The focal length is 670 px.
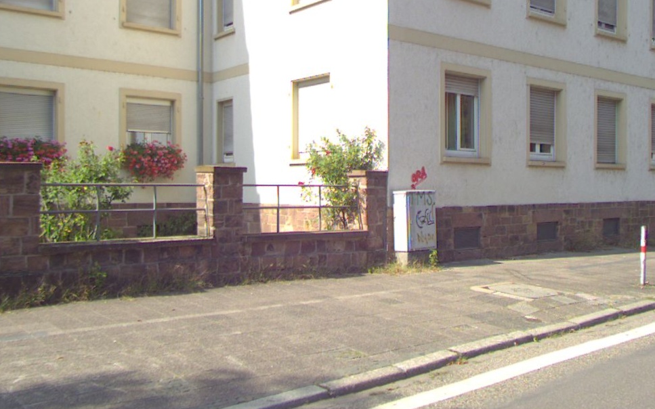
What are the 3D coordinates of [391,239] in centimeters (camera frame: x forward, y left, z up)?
(1154, -109, -57)

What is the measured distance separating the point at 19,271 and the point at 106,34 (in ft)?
26.3

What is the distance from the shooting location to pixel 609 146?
1644 centimetres

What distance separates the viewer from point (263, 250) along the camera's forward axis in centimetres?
987

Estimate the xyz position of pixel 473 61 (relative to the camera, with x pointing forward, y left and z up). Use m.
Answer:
(12.91, -2.78, 2.62)

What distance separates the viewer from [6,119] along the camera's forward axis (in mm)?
13185

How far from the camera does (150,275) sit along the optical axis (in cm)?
864

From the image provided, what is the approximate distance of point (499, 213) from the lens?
13.5 meters

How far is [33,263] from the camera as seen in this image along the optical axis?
7.76 m

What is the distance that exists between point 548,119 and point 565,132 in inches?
20.0

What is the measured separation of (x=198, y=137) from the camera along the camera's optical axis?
1580 centimetres

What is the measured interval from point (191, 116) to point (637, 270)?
9838mm

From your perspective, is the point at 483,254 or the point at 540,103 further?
the point at 540,103

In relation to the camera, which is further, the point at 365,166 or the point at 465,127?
the point at 465,127

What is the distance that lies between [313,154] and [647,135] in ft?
32.9

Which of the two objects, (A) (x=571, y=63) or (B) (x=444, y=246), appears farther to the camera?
(A) (x=571, y=63)

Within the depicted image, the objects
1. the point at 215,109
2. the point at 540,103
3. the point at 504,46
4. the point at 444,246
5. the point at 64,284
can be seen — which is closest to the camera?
the point at 64,284

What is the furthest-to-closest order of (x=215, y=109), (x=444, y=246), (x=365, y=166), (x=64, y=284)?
1. (x=215, y=109)
2. (x=444, y=246)
3. (x=365, y=166)
4. (x=64, y=284)

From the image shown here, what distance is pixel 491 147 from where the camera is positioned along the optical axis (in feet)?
43.6

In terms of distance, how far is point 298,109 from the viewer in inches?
536

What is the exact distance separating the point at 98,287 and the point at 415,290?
4160 mm

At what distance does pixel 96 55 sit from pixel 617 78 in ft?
39.5

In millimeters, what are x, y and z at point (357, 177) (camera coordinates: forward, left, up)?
(11354, -499, 447)
